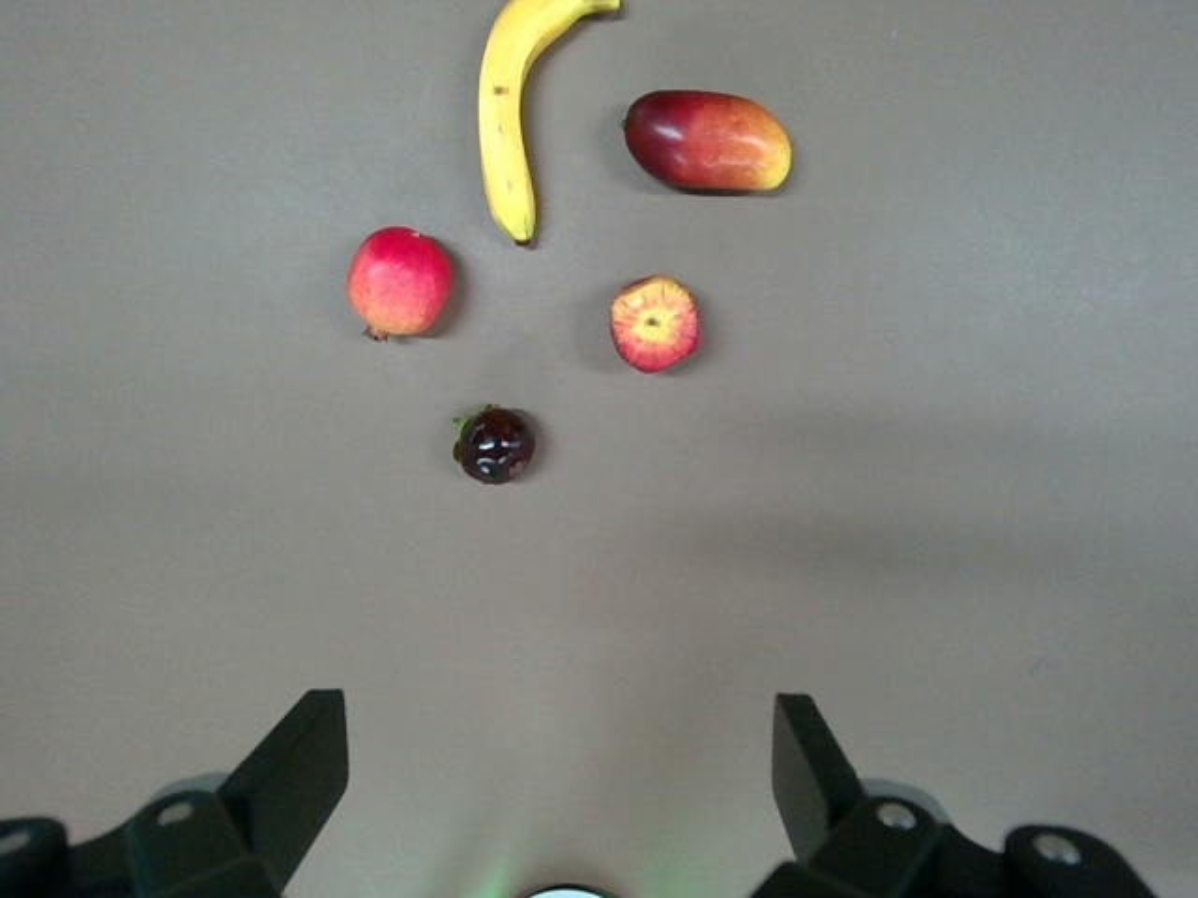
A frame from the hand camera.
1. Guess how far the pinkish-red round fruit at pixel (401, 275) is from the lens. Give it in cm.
The pinkish-red round fruit at pixel (401, 275) sits about 51.5cm away.
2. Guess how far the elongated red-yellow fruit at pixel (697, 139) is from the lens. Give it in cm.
The elongated red-yellow fruit at pixel (697, 139) sits about 50.0cm away.
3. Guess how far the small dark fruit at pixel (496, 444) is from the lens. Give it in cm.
The small dark fruit at pixel (496, 444) sits about 55.5cm away.
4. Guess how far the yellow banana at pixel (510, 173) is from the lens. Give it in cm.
The yellow banana at pixel (510, 173) sits about 52.8cm away.
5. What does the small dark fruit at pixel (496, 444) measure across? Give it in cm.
It's about 6.1cm across.
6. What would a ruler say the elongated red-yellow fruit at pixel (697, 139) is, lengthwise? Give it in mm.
It's about 115mm long.
